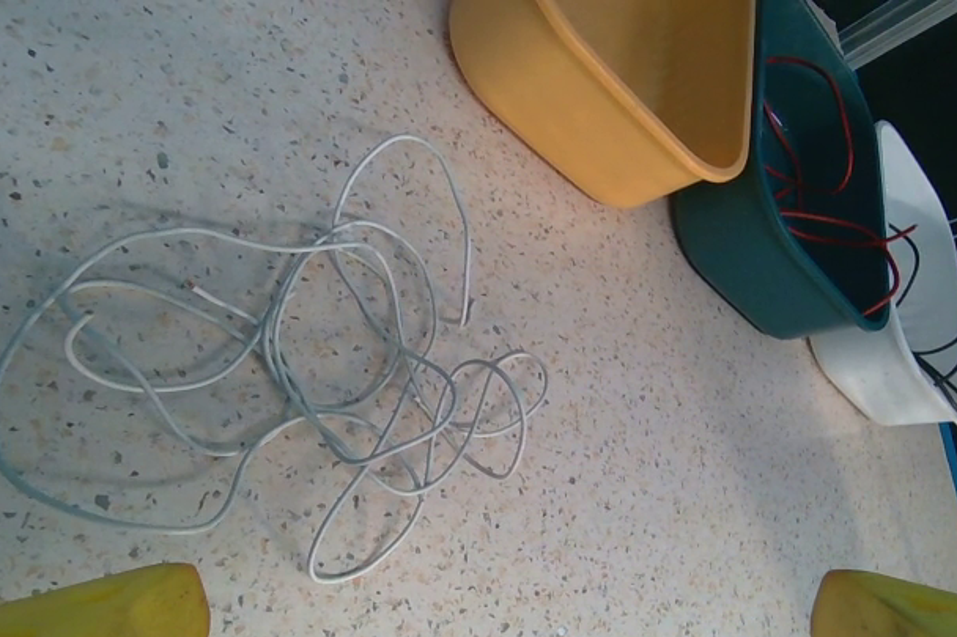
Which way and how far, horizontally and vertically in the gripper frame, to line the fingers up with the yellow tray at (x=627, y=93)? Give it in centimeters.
4.7cm right; 6.3cm up
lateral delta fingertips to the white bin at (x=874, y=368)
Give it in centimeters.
25.8cm right
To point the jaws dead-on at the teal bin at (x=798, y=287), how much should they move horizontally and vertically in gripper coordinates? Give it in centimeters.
16.5cm right; 4.0cm down
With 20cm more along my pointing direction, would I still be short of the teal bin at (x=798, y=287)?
yes
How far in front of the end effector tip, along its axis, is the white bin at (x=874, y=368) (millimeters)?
approximately 322mm
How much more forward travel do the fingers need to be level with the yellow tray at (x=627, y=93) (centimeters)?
approximately 20.8cm
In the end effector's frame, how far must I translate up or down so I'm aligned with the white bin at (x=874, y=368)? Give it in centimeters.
11.7cm down
